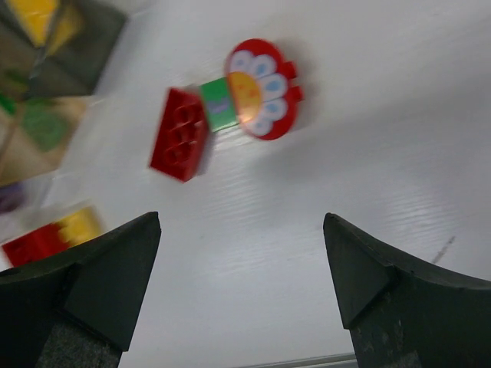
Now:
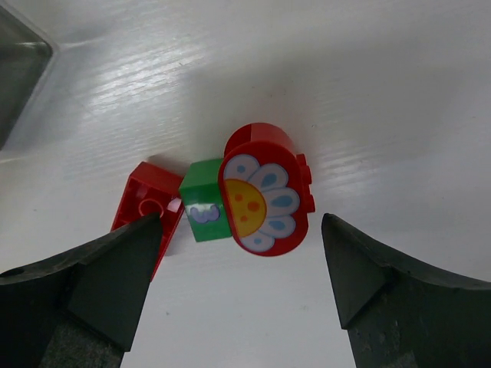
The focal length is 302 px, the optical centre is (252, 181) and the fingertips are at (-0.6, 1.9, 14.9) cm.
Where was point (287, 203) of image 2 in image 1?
[277, 86]
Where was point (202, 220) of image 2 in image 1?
[216, 110]
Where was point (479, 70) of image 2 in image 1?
out of view
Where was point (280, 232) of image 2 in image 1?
[274, 115]
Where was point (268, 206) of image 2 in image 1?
[263, 91]
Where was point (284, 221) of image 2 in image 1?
[276, 103]
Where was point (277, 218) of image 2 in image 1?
[271, 102]
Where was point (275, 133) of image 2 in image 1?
[267, 39]
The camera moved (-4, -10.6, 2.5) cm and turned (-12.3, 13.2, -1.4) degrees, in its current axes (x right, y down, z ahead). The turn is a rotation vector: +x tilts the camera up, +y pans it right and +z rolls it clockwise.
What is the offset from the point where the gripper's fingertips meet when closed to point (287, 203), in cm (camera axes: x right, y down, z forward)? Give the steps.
In image 1: (277, 86)
Lens distortion: small
Without the rotation = (277, 86) rotated by (12.3, -13.2, 1.4) degrees = (209, 7)
Parallax in y = 7 - 203 = -196 px
Pixels from centre = 7 - 181 = -174 px
Depth = (focal length * move down - pixels from centre * move ahead) / parallax = (302 * (-10.6) - (-174) * 2.5) / (-196) = (-3201.2 - (-435)) / (-196) = -2766.2 / (-196) = 14.1 cm
Right of the camera = (x - centre x) * depth / focal length = (287 - 252) * 14.1 / 302 = 1.6 cm
Down from the camera = (y - centre y) * depth / focal length = (203 - 181) * 14.1 / 302 = 1.0 cm
From the fingertips = (right, down, depth) - fingertips = (1.6, 1.0, 14.1) - (-0.6, 1.9, 14.9) = (2.2, -0.9, -0.8) cm
If I closed now, would that point be between the fingertips? maybe
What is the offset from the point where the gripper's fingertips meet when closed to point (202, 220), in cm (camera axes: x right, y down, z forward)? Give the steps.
In image 1: (216, 110)
Lens distortion: small
Without the rotation = (216, 110) rotated by (12.3, -13.2, 1.4) degrees = (139, 28)
Parallax in y = 28 - 220 = -192 px
Pixels from centre = 28 - 181 = -153 px
Depth = (focal length * move down - pixels from centre * move ahead) / parallax = (302 * (-10.6) - (-153) * 2.5) / (-192) = (-3201.2 - (-382.5)) / (-192) = -2818.7 / (-192) = 14.7 cm
Right of the camera = (x - centre x) * depth / focal length = (202 - 252) * 14.7 / 302 = -2.4 cm
Down from the camera = (y - centre y) * depth / focal length = (220 - 181) * 14.7 / 302 = 1.9 cm
From the fingertips = (right, down, depth) - fingertips = (-2.4, 1.9, 14.7) - (-0.6, 1.9, 14.9) = (-1.8, 0.0, -0.2) cm
If I closed now, would that point be between the fingertips? yes
